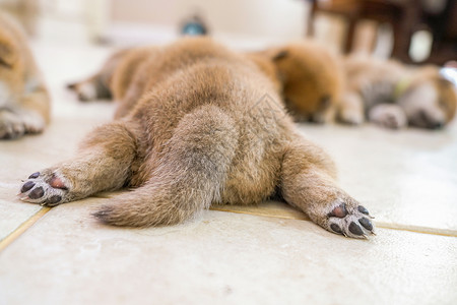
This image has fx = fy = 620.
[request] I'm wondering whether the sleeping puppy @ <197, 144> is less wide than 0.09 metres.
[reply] nope
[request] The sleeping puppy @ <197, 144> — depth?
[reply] 43.3 centimetres
